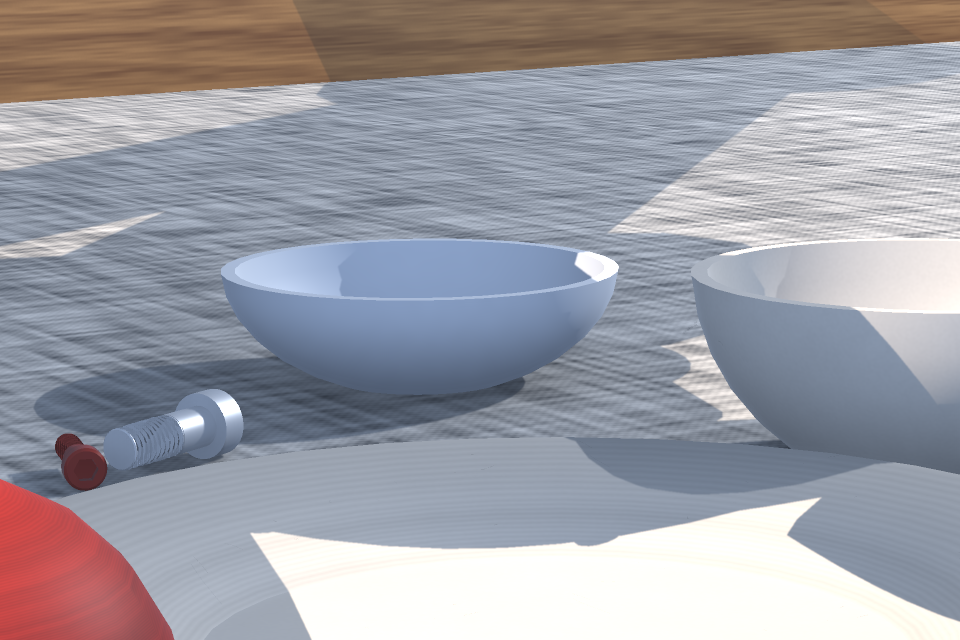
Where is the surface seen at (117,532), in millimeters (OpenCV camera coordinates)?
(-54, 32, 429)

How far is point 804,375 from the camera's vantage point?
1.612ft

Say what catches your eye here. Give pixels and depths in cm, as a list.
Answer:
- bolt (80,462): 50.9 cm

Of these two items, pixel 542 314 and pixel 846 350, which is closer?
pixel 846 350

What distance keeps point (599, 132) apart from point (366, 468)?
0.621 meters

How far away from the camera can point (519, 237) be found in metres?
0.811

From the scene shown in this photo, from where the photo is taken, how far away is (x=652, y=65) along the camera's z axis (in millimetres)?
1361

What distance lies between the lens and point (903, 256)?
559mm

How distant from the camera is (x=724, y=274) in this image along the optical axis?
537mm

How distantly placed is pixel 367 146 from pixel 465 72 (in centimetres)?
29.7

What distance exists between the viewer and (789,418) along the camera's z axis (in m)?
0.502

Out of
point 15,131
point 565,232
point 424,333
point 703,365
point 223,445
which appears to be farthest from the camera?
point 15,131

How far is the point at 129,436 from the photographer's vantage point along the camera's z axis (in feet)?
1.678

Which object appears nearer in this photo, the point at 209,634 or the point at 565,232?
the point at 209,634

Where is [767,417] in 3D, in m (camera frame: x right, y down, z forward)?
(0.051, 0.017, 0.509)

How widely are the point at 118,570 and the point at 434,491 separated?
184 millimetres

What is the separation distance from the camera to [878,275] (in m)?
0.559

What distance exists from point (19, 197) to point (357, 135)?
19.8 cm
